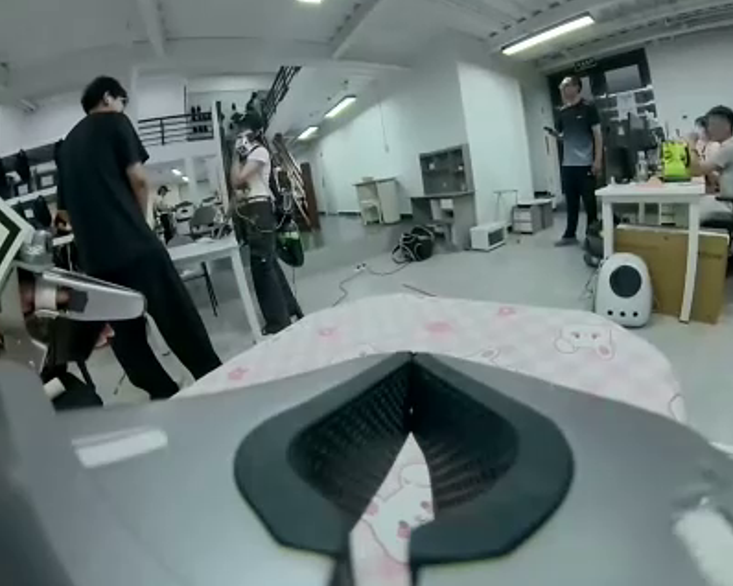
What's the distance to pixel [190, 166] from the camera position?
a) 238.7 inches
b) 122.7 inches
a)
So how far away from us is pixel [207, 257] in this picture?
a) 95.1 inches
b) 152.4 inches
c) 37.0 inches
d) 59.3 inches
d)
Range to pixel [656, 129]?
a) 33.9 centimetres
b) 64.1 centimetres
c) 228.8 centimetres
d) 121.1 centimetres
d)
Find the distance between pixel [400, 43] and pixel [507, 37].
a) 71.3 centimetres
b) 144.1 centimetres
b)
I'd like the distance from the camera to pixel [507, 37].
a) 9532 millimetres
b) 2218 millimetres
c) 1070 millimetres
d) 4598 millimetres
b)
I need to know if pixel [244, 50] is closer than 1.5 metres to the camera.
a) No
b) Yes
a)
